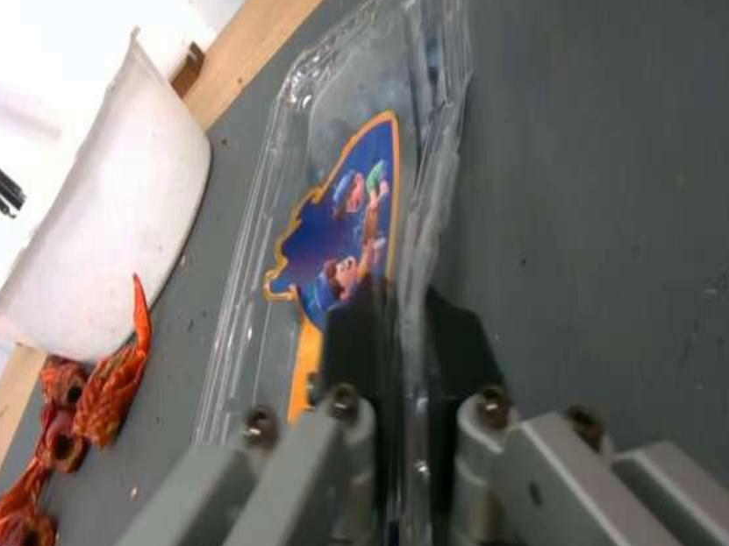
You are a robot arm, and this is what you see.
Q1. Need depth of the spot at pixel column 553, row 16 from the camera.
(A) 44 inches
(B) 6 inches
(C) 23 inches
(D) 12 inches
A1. B

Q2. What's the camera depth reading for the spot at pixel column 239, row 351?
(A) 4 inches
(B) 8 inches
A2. B

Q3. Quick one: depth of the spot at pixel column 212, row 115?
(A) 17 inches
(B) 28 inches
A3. A

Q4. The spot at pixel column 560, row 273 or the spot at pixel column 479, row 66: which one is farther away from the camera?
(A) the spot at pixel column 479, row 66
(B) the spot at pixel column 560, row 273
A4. A

